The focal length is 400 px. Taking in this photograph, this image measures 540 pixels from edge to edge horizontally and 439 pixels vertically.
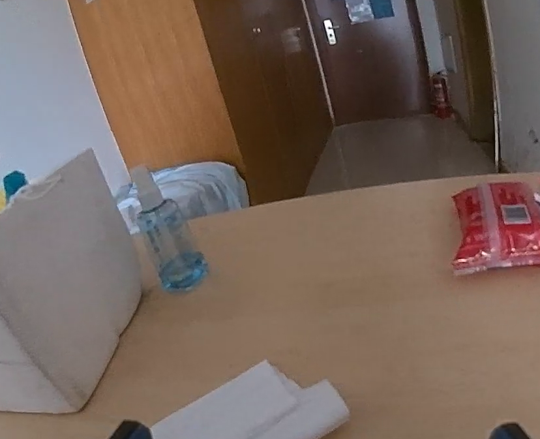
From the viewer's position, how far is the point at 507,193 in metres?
0.29

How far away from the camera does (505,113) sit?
1.80 meters

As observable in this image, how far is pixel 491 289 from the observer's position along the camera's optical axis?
0.25 metres

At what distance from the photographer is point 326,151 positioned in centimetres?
323.8

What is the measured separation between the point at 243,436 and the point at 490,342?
0.16 metres

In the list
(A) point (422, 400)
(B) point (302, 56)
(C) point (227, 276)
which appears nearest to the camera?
(A) point (422, 400)

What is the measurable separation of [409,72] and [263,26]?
6.249 feet

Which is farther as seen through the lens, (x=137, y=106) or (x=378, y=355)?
(x=137, y=106)

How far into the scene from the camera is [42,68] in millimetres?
1366

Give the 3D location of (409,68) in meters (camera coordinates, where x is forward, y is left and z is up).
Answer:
(3.511, -1.264, 1.512)

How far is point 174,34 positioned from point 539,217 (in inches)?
62.23

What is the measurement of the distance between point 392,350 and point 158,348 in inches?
7.35

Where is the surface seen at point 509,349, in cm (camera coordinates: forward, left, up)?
(19.7, -14.2, -7.2)

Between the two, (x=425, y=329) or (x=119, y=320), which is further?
(x=119, y=320)

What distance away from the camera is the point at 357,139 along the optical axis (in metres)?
3.33

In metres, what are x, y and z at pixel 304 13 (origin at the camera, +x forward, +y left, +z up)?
(3.460, -0.262, 1.999)

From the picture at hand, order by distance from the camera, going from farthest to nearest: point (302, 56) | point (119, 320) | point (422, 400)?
point (302, 56), point (119, 320), point (422, 400)

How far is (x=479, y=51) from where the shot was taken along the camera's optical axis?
2.32m

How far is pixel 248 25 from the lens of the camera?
1970 mm

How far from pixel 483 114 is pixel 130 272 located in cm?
280.7

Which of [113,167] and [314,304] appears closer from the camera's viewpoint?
[314,304]

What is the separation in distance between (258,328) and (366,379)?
100 mm

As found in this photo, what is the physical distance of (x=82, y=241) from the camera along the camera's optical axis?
1.028 feet
